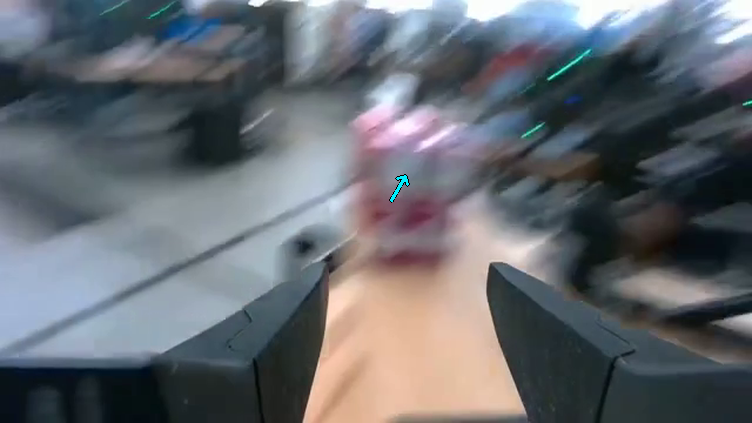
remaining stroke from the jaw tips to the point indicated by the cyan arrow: 12.1 inches
